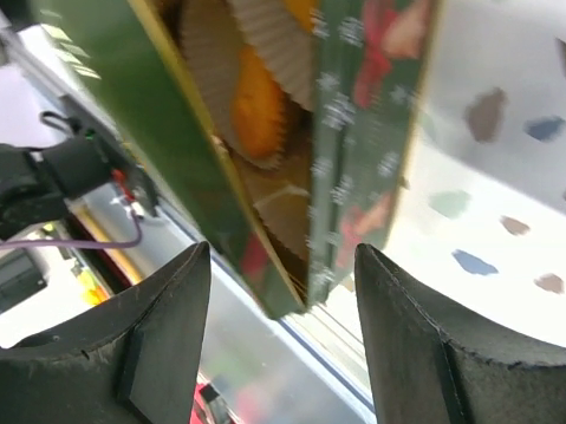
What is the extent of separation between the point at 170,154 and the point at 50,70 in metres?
0.56

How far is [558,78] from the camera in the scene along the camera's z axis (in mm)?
126

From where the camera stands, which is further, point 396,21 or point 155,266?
point 155,266

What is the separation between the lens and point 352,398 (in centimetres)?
35.1

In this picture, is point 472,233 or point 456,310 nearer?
point 456,310

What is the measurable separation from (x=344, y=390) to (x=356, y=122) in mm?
273

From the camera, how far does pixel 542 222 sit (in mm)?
154

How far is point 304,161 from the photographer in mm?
201

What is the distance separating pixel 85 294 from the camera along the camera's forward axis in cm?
91.1

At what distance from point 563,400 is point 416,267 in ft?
0.58

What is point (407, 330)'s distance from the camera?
0.287 feet

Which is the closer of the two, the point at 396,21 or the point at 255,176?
the point at 396,21

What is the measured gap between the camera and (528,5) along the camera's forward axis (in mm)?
122

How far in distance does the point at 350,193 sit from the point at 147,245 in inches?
20.90

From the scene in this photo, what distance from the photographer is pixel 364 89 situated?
13.0 cm

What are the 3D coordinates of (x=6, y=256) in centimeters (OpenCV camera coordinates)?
(-181.1, 29.4, 303.9)

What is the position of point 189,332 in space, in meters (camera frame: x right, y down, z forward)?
(-0.024, 0.031, 0.120)

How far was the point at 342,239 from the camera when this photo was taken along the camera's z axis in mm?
179

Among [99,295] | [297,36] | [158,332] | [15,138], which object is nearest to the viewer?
[158,332]

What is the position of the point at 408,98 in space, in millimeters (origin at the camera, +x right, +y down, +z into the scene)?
(42, -38, 154)

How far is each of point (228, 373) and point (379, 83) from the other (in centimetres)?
58.1

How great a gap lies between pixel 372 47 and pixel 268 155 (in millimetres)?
93

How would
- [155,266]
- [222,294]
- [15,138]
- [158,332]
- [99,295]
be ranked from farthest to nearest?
1. [99,295]
2. [15,138]
3. [155,266]
4. [222,294]
5. [158,332]
